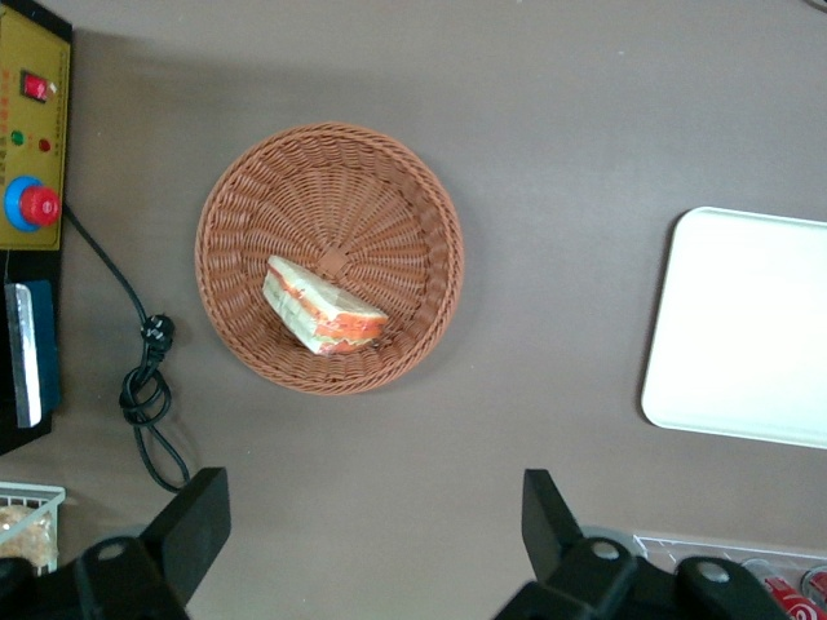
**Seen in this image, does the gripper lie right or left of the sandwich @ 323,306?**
Right.

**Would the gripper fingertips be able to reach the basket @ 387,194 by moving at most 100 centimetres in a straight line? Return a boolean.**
True

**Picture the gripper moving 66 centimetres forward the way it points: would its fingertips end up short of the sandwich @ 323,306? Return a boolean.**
False

